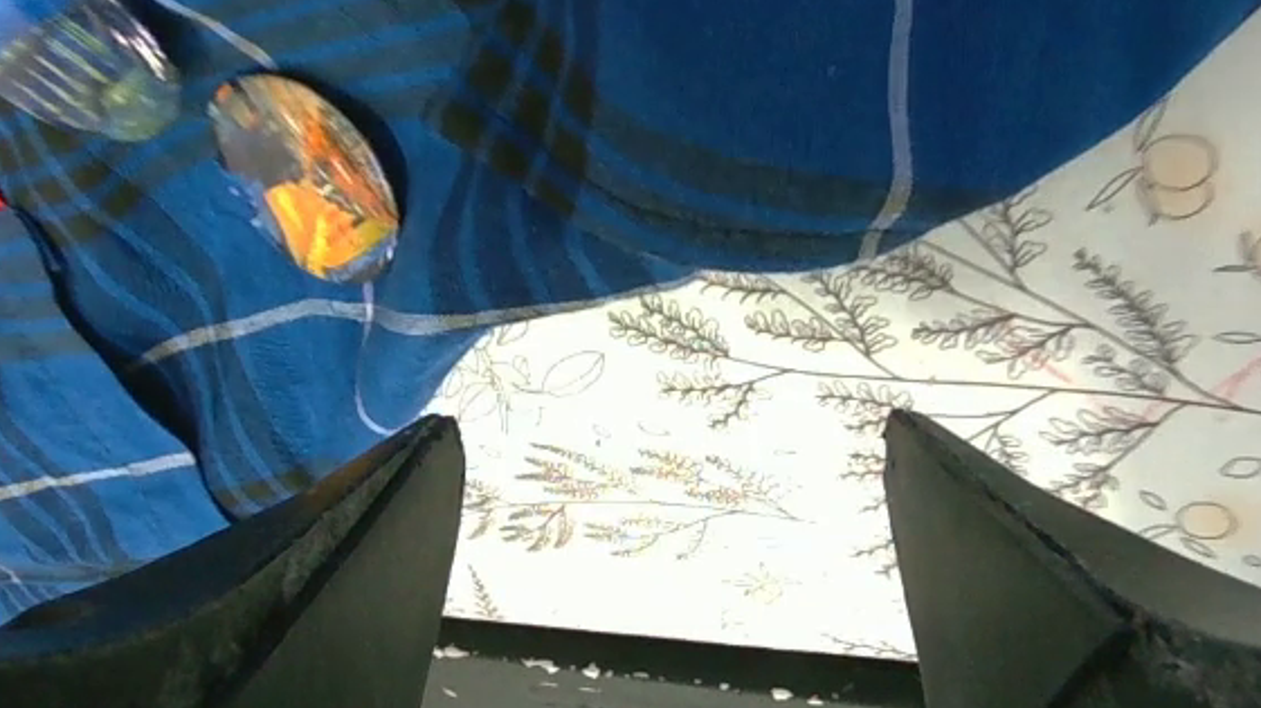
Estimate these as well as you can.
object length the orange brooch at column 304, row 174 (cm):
4.1
